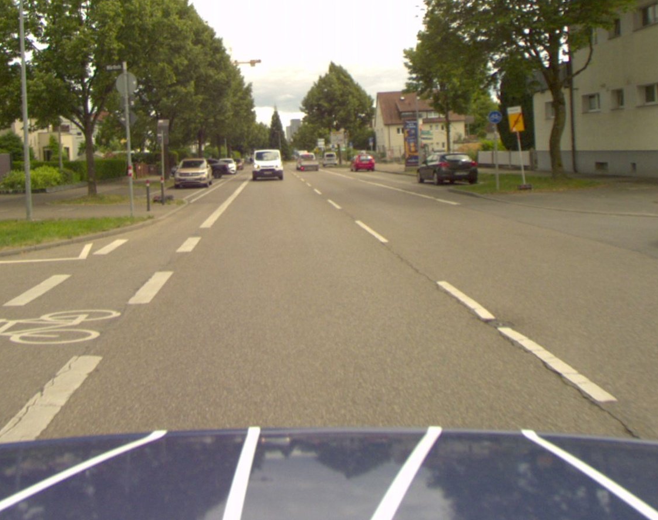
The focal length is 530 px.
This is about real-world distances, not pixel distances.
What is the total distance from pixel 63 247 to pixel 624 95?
72.1ft

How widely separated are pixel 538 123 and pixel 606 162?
221 inches

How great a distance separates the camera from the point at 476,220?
12988mm

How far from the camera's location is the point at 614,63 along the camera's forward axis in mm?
21991

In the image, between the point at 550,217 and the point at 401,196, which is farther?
the point at 401,196

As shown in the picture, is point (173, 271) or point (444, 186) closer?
point (173, 271)

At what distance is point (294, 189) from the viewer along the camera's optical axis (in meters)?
24.6

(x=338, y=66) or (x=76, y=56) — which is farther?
(x=338, y=66)

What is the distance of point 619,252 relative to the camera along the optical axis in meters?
9.10

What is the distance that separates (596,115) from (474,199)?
30.9 feet

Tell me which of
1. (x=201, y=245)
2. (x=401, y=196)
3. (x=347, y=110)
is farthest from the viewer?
(x=347, y=110)

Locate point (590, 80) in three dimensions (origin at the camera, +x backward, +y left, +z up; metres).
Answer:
(-23.60, -11.00, 7.77)

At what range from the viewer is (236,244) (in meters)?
10.3

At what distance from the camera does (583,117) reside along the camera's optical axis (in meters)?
24.6

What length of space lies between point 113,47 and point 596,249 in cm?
1445

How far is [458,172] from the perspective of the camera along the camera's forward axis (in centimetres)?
2392

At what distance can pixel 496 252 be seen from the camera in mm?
9182

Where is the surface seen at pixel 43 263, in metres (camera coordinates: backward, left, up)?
(-8.53, 4.81, -0.07)

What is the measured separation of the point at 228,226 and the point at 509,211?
23.9ft

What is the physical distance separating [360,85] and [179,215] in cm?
5280

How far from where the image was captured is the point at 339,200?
18536mm

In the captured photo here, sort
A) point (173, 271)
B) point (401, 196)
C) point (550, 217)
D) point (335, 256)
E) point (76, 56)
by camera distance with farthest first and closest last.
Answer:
point (401, 196) > point (76, 56) > point (550, 217) > point (335, 256) > point (173, 271)

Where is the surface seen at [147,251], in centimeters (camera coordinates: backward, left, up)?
(-950, 336, 16)
